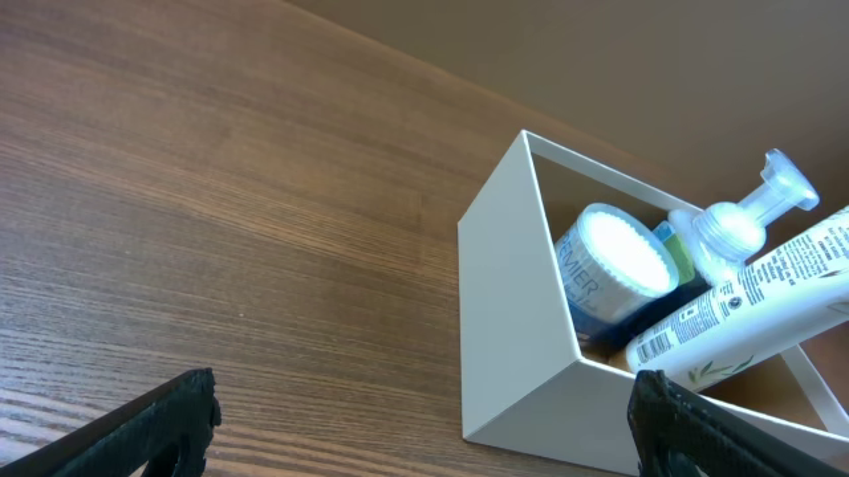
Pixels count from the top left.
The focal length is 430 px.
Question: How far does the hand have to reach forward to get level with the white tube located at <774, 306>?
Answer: 120 millimetres.

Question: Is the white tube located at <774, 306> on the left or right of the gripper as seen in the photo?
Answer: Right.

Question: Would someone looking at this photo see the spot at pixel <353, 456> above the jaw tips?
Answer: No.

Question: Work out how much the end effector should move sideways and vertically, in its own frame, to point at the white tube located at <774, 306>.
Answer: 188 millimetres right; 61 millimetres down.

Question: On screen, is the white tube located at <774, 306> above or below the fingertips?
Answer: Above.

